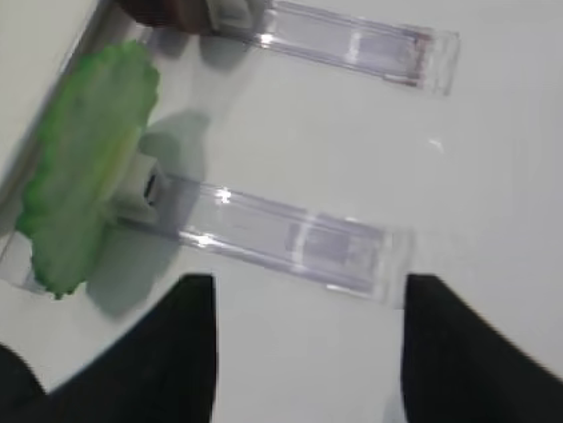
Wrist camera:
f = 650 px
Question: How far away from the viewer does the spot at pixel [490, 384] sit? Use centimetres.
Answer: about 8.0 cm

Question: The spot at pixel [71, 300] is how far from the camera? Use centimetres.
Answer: about 32.8 cm

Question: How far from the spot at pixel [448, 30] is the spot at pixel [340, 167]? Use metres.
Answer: about 0.109 m

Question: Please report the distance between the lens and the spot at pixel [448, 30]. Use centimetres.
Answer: about 37.2 cm

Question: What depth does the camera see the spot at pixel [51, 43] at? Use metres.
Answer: about 0.385 m

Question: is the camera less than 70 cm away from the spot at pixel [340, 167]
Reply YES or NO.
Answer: YES

